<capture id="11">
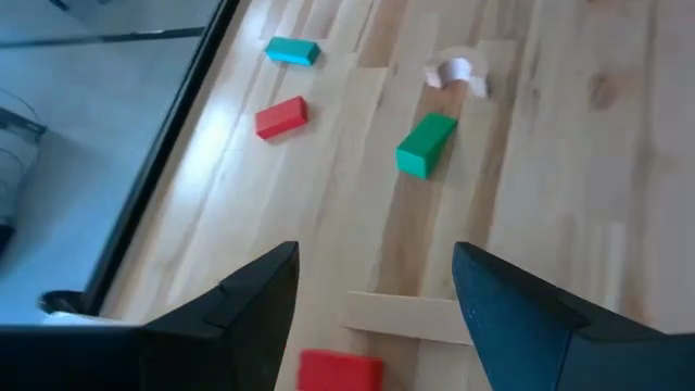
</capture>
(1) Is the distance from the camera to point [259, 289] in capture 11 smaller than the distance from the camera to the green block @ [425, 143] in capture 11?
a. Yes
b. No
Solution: a. Yes
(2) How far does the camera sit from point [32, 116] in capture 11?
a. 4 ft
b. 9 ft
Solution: b. 9 ft
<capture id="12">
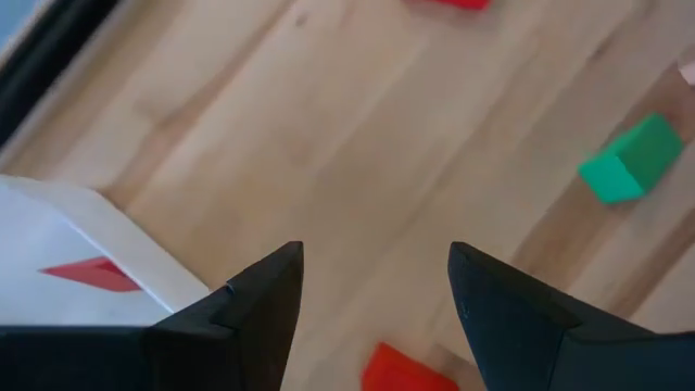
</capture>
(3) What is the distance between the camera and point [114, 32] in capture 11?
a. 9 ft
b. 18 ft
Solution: a. 9 ft
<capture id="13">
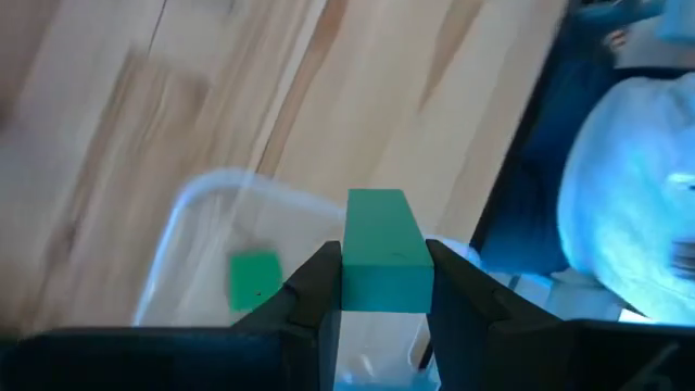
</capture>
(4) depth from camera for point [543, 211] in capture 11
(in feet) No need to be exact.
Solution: 1 ft
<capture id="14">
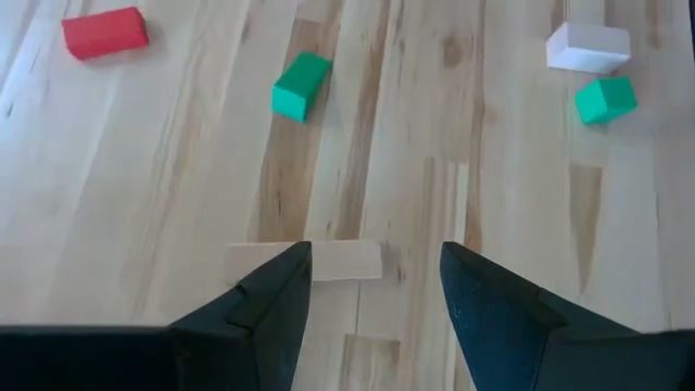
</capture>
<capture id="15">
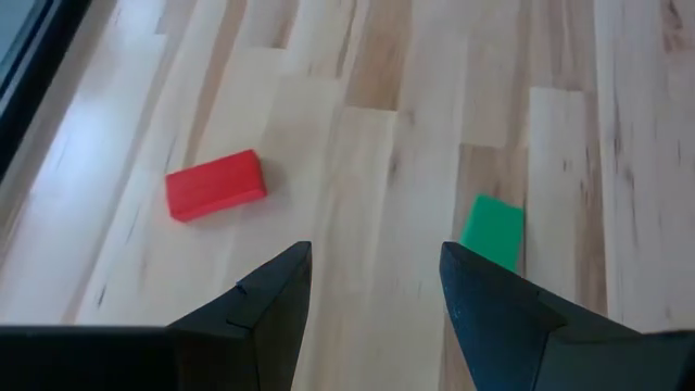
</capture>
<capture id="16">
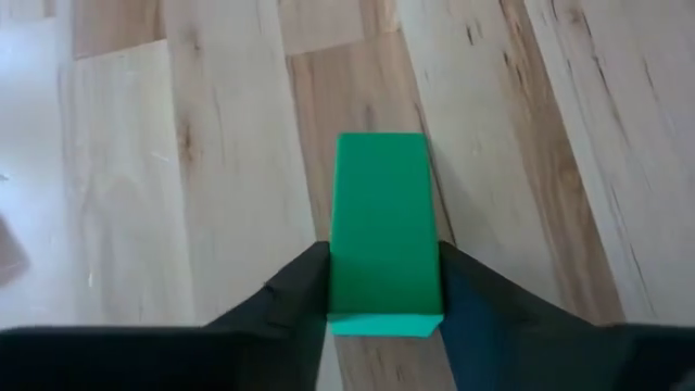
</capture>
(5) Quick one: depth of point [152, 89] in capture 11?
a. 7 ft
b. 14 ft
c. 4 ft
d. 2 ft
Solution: a. 7 ft
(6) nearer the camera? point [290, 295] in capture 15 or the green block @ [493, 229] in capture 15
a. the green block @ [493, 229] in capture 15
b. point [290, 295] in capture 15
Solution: b. point [290, 295] in capture 15
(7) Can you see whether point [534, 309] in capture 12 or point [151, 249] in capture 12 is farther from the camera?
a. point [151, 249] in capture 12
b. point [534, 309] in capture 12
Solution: a. point [151, 249] in capture 12
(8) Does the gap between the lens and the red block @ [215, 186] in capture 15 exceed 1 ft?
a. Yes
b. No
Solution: b. No
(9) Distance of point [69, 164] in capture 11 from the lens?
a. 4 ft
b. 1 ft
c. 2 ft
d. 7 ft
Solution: d. 7 ft
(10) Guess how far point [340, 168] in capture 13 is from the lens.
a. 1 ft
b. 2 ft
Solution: a. 1 ft
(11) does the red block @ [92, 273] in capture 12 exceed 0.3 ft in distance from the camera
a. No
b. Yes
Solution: b. Yes
